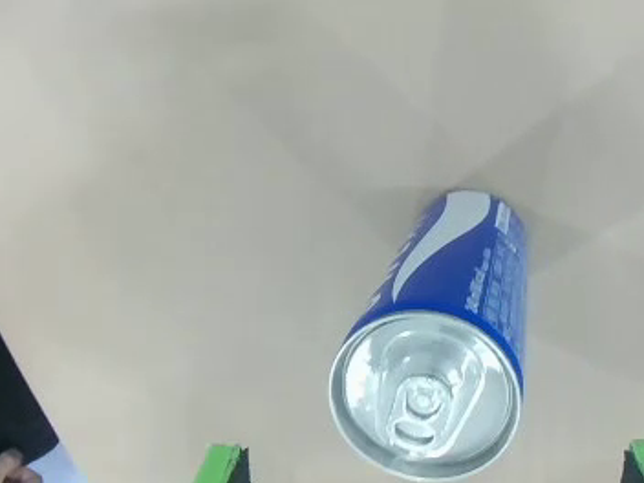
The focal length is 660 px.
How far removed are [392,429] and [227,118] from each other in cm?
17.8

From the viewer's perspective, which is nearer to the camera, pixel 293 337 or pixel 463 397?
pixel 463 397

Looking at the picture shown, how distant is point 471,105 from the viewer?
0.877 ft

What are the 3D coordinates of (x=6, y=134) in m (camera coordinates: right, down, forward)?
(-0.178, -0.061, 0.343)

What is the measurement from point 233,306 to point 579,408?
0.583 ft

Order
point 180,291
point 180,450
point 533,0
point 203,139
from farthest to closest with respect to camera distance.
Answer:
1. point 180,450
2. point 180,291
3. point 203,139
4. point 533,0

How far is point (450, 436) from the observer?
0.172 metres

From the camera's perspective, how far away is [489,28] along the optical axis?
0.838 feet

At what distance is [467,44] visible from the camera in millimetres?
260

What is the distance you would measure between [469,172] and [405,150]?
0.029m

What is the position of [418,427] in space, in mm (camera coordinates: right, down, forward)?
(26, 50, 174)

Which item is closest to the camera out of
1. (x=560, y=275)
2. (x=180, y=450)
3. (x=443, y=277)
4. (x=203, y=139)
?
(x=443, y=277)

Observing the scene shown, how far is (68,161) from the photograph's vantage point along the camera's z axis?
33.6 centimetres

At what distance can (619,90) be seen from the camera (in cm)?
24.6

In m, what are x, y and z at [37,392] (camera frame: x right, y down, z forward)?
(-0.187, 0.096, 0.399)

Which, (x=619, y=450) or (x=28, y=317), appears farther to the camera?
(x=28, y=317)

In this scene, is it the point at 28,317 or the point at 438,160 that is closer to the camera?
the point at 438,160

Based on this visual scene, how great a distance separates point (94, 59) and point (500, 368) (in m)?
0.252

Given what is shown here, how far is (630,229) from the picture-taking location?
0.262 metres

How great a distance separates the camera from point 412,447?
0.175 m

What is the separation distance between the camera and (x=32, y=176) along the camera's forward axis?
0.346 metres

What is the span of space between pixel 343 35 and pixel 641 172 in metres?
0.139

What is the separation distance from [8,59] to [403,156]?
8.74 inches
